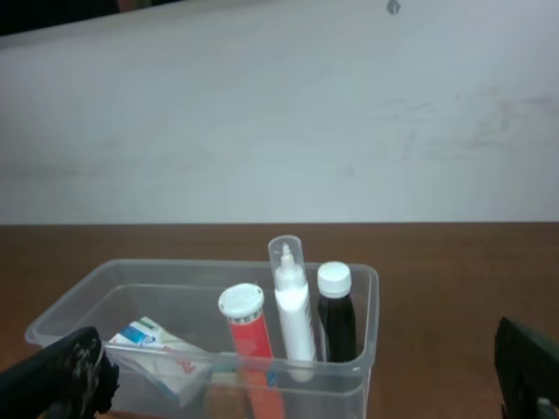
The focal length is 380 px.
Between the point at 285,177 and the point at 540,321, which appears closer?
the point at 540,321

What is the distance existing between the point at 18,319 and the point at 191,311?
0.290 metres

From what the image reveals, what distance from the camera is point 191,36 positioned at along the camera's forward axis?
0.611 meters

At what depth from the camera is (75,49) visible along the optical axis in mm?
674

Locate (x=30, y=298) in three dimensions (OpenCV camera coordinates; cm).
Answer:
(-39.1, 14.0, 59.4)

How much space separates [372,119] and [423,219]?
0.633 feet

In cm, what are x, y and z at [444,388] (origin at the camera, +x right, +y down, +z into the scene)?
(15.3, 16.6, 34.7)

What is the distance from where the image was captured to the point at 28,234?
0.838 meters

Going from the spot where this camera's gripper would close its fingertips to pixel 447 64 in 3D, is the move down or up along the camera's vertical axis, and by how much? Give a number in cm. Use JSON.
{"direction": "up", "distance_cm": 24.2}

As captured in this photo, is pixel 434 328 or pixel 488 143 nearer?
pixel 434 328

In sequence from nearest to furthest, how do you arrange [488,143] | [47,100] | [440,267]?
[440,267], [488,143], [47,100]

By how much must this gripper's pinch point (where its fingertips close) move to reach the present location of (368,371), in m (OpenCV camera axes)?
(0.064, 0.084, 0.180)

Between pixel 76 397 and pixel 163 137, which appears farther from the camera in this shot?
pixel 163 137

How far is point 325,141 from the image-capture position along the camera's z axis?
2.055ft

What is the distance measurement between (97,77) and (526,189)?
2.467 ft

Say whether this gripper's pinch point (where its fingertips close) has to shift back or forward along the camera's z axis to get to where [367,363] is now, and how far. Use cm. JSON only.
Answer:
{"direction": "forward", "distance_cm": 16.9}

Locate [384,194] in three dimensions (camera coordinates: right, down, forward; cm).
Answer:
(17.9, -2.5, 63.9)

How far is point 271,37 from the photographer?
580mm

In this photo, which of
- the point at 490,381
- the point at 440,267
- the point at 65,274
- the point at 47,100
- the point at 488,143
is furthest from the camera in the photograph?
the point at 47,100

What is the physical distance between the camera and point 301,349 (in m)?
0.348

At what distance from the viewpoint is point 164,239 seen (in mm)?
718

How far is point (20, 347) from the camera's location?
489mm

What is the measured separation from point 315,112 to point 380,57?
0.417 feet

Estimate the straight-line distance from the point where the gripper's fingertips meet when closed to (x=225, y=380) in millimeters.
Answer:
236

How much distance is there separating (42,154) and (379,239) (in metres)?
0.703

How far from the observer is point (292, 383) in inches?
11.21

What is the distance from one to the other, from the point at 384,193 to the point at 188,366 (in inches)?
17.52
